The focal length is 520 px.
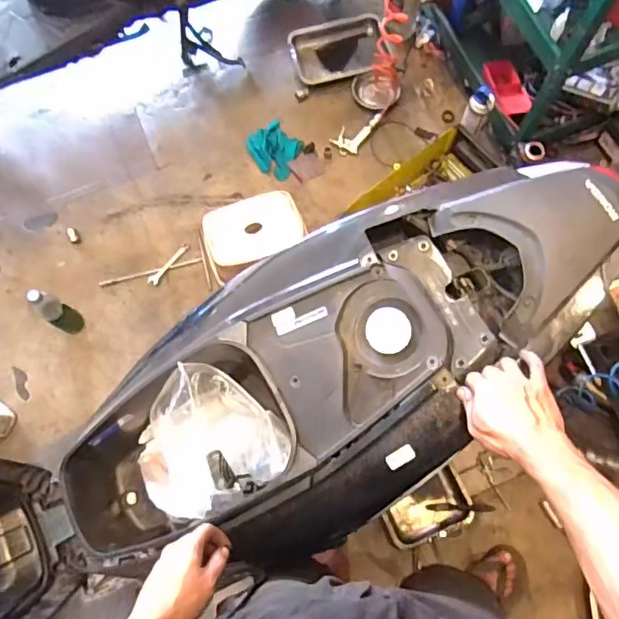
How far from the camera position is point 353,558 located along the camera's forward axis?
1.37 metres

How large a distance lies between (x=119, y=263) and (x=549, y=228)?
1.29 metres

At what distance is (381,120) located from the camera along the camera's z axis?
1.70m

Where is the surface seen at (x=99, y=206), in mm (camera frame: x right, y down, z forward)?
(-655, -320, 1628)

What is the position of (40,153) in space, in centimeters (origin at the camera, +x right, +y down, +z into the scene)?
(-87.4, -50.5, 169.6)

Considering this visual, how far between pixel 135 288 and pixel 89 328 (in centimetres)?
17.5

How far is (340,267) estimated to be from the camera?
27.43 inches

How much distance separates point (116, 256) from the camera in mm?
1591

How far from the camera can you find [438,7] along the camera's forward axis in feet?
5.76

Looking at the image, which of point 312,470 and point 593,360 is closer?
point 312,470

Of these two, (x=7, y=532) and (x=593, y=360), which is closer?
(x=7, y=532)

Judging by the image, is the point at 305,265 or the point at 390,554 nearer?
the point at 305,265

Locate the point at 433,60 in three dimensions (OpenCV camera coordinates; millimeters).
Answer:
(439, -880, 1842)

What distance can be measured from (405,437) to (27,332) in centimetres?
129.7

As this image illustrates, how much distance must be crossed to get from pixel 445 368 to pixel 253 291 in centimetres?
29.1

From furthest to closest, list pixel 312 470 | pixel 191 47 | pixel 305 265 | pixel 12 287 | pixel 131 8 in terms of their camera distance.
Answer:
pixel 191 47
pixel 12 287
pixel 131 8
pixel 305 265
pixel 312 470

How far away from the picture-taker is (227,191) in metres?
1.66

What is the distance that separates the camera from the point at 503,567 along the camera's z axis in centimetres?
129.7

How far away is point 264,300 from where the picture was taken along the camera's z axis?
0.72 metres

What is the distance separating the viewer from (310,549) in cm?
88.4

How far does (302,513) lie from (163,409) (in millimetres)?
250

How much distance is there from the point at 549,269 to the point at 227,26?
1674 millimetres

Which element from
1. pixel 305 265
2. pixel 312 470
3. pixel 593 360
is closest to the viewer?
pixel 312 470
